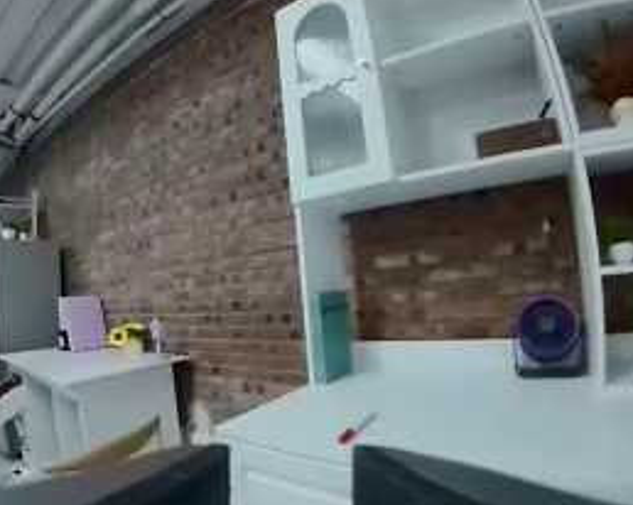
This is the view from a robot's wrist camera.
the spot at (x=214, y=251)-the spot at (x=403, y=126) closer to camera: The spot at (x=403, y=126)
camera range to the spot at (x=489, y=300): 1049 millimeters
the spot at (x=428, y=148) distance from viewpoint: 1083 millimeters
the spot at (x=65, y=248) distance from viewpoint: 2378 millimeters
the spot at (x=386, y=408) → the spot at (x=403, y=126) length: 748 millimeters
estimated depth of the spot at (x=386, y=408): 747 millimeters
spatial distance the spot at (x=65, y=248) to the spot at (x=489, y=300): 2717 millimeters
